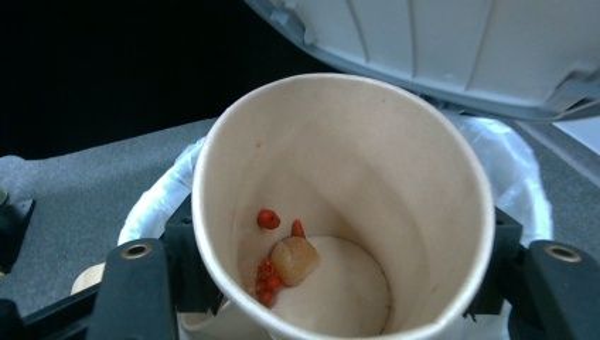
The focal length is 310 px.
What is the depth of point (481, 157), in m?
0.188
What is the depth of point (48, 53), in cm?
94.4
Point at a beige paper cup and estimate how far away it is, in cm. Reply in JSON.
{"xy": [331, 150], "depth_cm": 12.3}
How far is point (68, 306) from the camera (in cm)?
6.3
